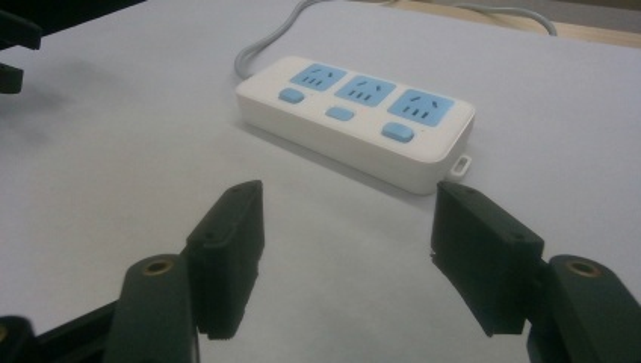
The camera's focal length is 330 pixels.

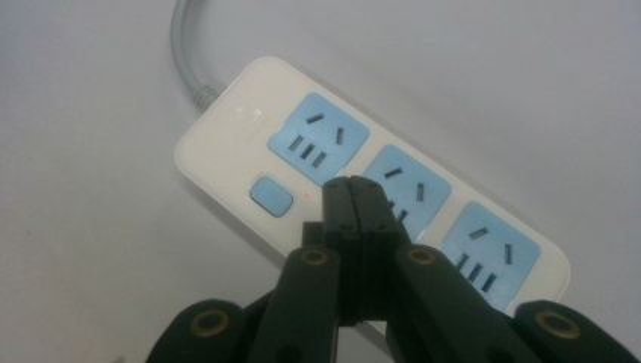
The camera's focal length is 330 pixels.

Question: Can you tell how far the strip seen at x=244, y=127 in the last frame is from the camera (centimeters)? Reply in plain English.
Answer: Estimated at 14.7 centimeters.

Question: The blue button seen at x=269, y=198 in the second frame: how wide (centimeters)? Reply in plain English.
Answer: Best guess: 1.1 centimeters.

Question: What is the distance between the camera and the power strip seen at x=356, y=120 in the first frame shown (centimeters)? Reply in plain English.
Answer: 21.2 centimeters, roughly.

